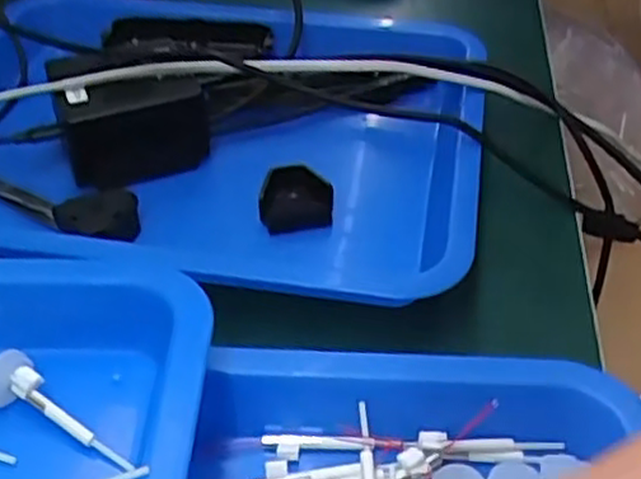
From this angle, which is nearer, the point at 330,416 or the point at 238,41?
the point at 330,416

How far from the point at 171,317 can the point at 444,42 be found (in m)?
0.309

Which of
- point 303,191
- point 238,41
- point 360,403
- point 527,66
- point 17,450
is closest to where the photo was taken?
point 17,450

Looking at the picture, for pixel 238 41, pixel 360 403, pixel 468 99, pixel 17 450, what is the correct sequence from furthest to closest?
pixel 238 41
pixel 468 99
pixel 360 403
pixel 17 450

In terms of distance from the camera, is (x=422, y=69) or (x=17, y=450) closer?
(x=17, y=450)

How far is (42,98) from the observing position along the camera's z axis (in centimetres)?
44.2

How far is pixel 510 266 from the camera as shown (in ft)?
1.569

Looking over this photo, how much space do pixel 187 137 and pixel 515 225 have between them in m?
0.192

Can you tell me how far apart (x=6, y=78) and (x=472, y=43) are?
299 mm

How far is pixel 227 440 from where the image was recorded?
1.058 ft

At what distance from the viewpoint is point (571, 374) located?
12.41 inches

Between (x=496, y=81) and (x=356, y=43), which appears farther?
(x=356, y=43)

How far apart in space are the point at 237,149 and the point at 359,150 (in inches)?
3.13

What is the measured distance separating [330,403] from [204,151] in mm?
199

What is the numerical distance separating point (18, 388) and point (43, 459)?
28 millimetres

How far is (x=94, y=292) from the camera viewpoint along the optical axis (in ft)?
1.014

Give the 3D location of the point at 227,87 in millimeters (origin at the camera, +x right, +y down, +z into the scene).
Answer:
(-58, -94, 495)

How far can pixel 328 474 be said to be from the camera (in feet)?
1.007

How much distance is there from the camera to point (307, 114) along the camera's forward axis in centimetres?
49.6

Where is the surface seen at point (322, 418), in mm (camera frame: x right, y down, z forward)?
(1, 72, 322)

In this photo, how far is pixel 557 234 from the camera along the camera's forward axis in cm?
45.8

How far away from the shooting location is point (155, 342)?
1.017 feet

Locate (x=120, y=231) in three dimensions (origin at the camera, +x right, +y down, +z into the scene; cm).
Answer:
(-9.9, -0.4, 39.8)
